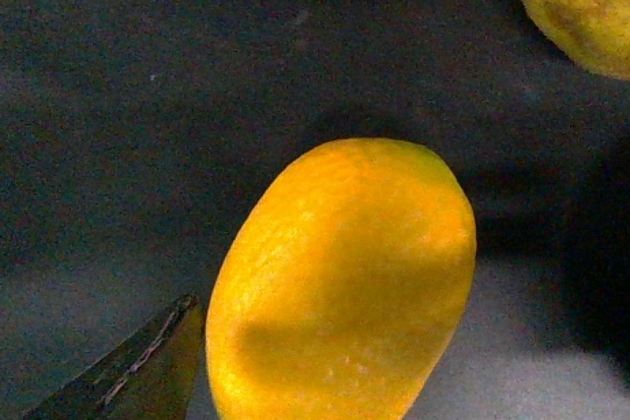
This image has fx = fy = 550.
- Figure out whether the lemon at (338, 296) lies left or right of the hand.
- Left.
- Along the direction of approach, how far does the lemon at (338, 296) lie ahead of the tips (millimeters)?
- 8 millimeters.
